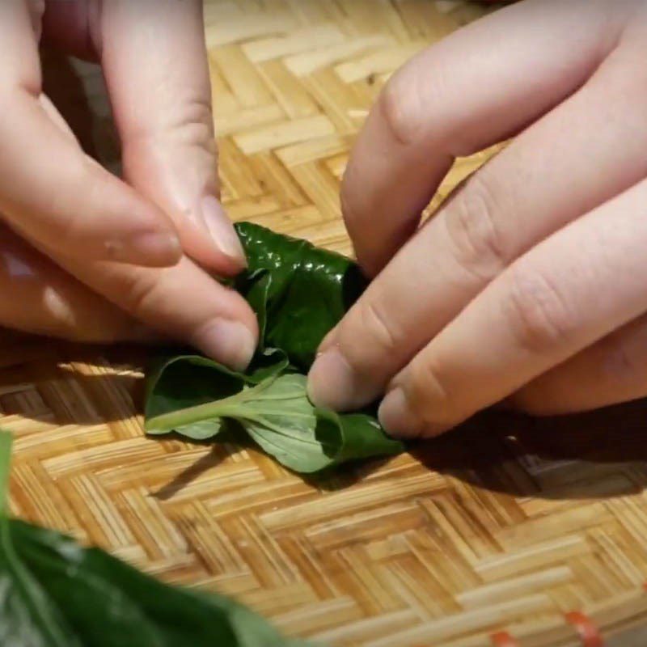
Input: To pick up the leaf wrap, how wide is it across in cm? Round it. Leave out the unit.
Output: 4
